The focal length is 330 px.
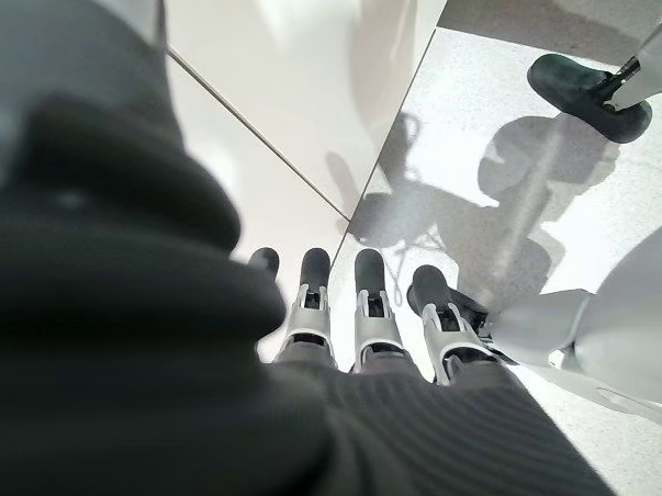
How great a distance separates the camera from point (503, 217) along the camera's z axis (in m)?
0.479

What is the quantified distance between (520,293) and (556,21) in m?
0.406

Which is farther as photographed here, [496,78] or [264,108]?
[496,78]

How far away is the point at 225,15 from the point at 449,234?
41.1 cm

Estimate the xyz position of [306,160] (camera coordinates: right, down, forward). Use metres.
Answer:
(-0.021, -0.074, 0.277)

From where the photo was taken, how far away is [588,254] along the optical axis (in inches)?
18.17

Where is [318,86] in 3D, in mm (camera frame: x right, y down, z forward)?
(-9, -123, 250)

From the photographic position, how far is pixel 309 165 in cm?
28.2

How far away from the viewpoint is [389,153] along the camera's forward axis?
50.7 centimetres

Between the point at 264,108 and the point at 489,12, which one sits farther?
the point at 489,12

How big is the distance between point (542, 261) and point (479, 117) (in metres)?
0.225

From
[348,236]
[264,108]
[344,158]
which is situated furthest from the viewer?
[348,236]

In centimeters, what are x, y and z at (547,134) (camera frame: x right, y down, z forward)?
(30.6, -16.1, 48.5)

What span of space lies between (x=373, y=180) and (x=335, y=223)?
13.6 centimetres

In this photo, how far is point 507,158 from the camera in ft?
1.598

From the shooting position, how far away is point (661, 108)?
47.0cm

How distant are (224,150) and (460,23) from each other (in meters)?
0.512

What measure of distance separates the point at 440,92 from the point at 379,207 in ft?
0.644

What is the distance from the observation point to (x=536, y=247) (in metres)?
0.470

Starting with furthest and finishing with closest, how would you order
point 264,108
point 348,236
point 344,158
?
point 348,236, point 344,158, point 264,108

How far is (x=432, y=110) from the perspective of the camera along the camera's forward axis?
0.506m

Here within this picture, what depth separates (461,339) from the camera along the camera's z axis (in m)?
0.092

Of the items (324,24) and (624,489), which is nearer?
(324,24)
